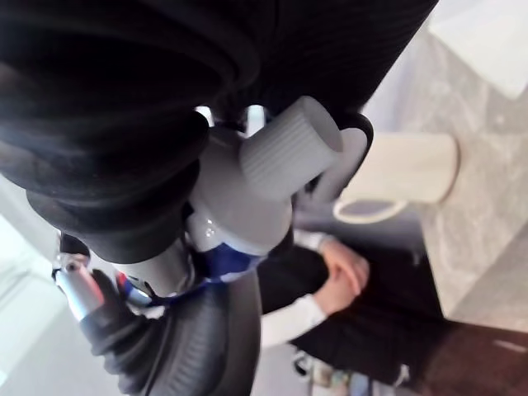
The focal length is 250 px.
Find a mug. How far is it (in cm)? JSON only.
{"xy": [407, 168], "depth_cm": 25.6}
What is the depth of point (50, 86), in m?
0.04
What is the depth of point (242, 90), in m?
0.09
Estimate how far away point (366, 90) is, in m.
0.10
